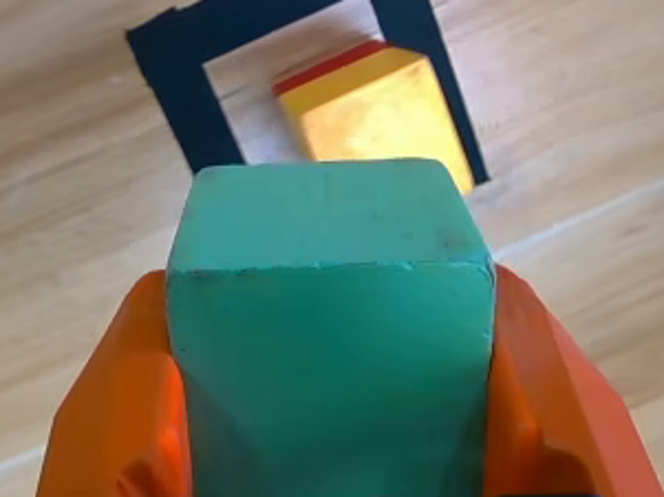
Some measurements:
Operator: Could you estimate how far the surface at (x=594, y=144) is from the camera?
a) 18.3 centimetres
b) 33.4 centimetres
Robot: b) 33.4 centimetres
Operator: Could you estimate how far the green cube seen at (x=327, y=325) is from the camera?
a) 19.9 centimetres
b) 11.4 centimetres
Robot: b) 11.4 centimetres
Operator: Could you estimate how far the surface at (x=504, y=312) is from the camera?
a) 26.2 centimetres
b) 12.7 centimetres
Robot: b) 12.7 centimetres
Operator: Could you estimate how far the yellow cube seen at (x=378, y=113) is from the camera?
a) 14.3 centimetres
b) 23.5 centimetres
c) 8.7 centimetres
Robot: b) 23.5 centimetres
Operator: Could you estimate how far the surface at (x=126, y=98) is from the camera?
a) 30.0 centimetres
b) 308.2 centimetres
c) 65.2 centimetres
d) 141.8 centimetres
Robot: a) 30.0 centimetres
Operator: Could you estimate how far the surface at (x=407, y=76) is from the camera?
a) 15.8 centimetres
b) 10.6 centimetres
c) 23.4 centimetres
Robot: c) 23.4 centimetres
